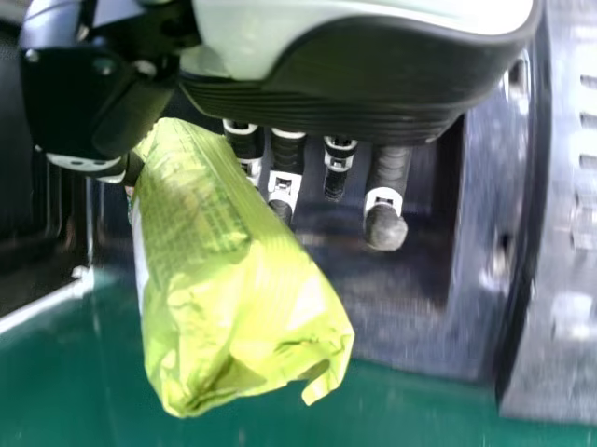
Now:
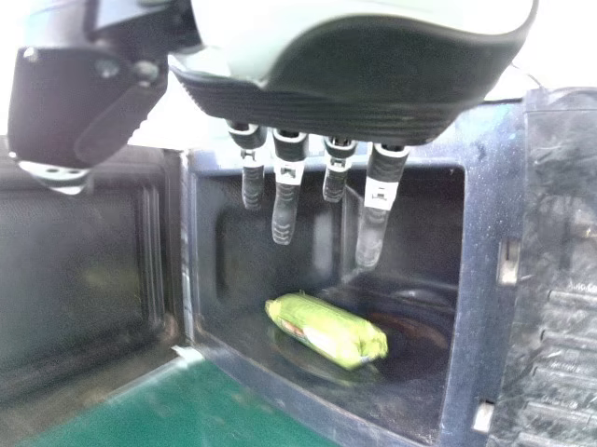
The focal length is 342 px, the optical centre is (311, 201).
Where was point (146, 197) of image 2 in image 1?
hidden
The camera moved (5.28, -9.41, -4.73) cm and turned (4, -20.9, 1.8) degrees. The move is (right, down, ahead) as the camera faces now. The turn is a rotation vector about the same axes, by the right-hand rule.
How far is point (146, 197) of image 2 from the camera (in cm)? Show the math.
Same point in image 1: hidden, so can't triangulate
Depth ≈ 34.9 cm
